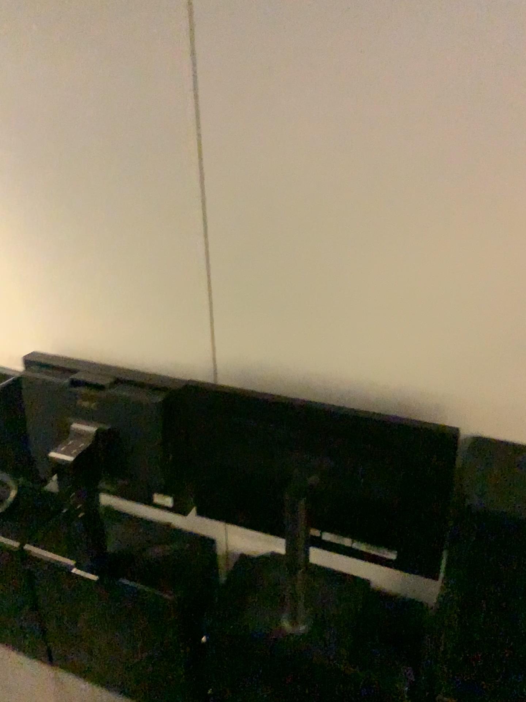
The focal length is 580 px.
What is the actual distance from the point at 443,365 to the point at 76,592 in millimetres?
1181

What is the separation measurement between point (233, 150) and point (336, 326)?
38 cm

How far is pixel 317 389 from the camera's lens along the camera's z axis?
1213 mm

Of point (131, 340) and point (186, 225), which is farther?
point (131, 340)

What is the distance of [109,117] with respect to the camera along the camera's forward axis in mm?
1150

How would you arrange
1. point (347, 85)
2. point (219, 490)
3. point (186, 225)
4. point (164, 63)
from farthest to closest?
point (219, 490) → point (186, 225) → point (164, 63) → point (347, 85)

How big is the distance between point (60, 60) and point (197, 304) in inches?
21.7

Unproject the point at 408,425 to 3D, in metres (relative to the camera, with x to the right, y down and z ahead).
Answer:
(0.28, 0.16, 1.12)

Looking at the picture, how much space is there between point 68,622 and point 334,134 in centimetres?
151

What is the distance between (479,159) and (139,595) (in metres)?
1.23

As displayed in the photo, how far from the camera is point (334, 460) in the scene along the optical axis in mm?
1126

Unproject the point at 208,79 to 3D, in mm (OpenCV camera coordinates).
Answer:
(-95, -467, 1033)

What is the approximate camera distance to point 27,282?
56.9 inches

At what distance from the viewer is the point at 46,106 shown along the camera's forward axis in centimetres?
121

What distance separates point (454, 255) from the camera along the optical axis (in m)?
0.99

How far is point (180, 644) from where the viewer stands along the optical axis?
1453 millimetres

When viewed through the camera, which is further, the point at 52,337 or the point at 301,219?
the point at 52,337

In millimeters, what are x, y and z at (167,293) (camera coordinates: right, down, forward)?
(-206, -109, 1270)

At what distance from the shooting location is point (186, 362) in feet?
4.33

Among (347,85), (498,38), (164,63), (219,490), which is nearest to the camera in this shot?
(498,38)

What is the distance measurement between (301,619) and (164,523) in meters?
0.46

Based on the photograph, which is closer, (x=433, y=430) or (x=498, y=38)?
(x=498, y=38)

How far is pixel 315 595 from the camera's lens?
1269 mm
